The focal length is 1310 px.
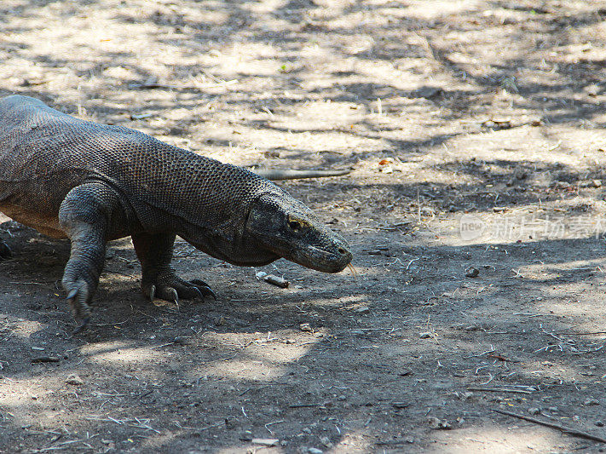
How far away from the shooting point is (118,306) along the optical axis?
722cm

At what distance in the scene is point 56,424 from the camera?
4734 mm

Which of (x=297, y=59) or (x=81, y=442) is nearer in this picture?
(x=81, y=442)

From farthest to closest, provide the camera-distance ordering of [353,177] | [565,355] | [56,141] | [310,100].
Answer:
[310,100] > [353,177] > [56,141] > [565,355]

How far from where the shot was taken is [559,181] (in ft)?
38.7

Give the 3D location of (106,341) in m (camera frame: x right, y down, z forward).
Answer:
(-0.94, 0.55, 6.26)

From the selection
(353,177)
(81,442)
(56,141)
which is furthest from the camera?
(353,177)

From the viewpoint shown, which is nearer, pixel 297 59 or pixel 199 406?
pixel 199 406

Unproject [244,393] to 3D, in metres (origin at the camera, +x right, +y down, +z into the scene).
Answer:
(-0.24, 0.67, 5.27)

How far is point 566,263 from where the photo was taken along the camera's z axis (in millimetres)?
8666

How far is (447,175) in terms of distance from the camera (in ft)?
40.2

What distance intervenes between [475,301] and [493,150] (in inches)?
232

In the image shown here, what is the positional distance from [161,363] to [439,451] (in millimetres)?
1799

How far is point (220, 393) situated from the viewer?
5259mm

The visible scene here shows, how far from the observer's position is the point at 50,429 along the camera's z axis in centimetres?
466

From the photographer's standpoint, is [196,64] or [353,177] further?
[196,64]

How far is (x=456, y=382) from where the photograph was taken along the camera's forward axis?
5.49 meters

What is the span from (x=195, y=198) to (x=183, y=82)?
9070mm

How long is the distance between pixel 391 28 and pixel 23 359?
510 inches

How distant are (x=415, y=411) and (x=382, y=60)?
12.3 m

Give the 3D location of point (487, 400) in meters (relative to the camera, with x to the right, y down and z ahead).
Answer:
(0.72, 0.68, 5.13)

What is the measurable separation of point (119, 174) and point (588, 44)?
36.4 ft

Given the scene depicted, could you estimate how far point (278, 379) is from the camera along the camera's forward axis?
18.2 ft
